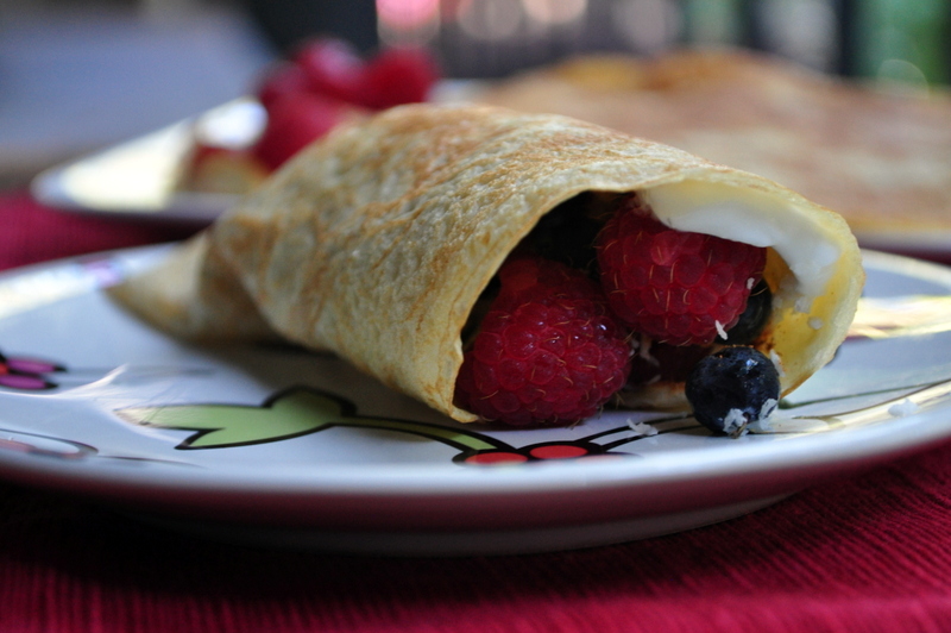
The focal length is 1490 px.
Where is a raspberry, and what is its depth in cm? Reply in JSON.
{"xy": [543, 349], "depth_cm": 20.2}
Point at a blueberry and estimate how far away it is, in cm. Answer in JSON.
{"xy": [732, 389], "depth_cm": 19.3}
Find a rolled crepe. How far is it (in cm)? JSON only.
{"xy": [452, 230], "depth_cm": 20.4}
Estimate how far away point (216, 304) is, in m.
0.27
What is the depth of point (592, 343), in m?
0.20
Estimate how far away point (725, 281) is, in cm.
19.9
